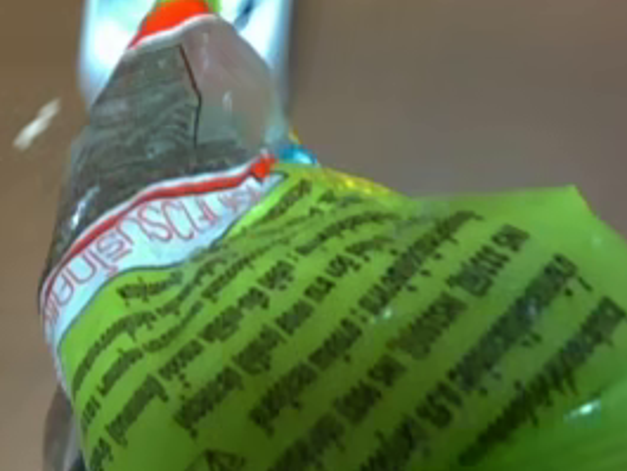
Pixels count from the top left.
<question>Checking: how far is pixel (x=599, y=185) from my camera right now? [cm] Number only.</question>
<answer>38.4</answer>
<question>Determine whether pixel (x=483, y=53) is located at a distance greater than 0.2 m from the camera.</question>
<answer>yes</answer>
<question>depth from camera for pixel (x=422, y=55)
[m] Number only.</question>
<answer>0.407</answer>
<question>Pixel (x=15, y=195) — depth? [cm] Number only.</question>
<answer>39.0</answer>
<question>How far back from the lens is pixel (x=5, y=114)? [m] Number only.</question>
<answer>0.405</answer>
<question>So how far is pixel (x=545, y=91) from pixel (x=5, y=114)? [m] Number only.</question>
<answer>0.279</answer>
